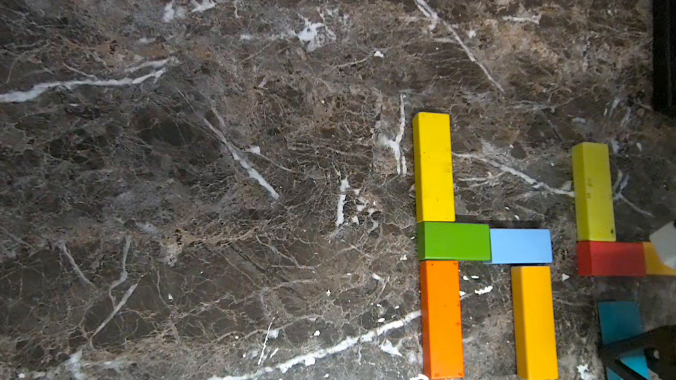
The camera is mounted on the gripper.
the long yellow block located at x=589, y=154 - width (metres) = 0.033
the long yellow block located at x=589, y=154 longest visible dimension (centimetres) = 8.9
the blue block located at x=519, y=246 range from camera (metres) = 0.294
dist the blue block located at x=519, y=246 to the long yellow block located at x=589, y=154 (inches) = 4.6
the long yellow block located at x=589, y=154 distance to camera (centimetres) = 32.0
